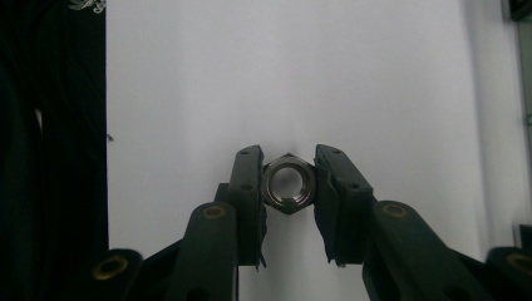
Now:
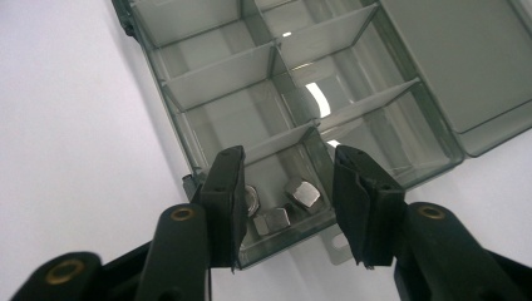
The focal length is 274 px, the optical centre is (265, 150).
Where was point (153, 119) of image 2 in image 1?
[480, 118]
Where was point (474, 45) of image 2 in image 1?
out of view
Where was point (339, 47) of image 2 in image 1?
out of view
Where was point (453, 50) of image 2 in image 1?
out of view
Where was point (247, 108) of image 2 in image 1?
out of view
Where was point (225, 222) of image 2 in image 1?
on the gripper
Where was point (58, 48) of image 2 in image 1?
out of view
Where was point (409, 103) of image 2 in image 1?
out of view
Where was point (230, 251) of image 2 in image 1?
on the gripper
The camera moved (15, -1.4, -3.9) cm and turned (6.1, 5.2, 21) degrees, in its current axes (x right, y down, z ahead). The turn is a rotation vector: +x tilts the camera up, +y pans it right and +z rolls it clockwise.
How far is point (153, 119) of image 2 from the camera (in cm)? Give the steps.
Same point in image 1: (480, 118)
Lens distortion: small
Without the rotation = (480, 118) rotated by (-6.1, -5.2, -21) degrees = (421, 83)
Parallax in x = 421 - 153 = 268 px
Pixels from centre = 421 - 265 = 156 px
Depth = (focal length * move right - pixels from centre * move ahead) / parallax = (274 * 15 - 156 * (-3.9)) / 268 = (4110 - (-608.4)) / 268 = 4718.4 / 268 = 17.6 cm
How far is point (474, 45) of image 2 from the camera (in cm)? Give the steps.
Same point in image 1: out of view, so can't triangulate
Depth: about 19.0 cm
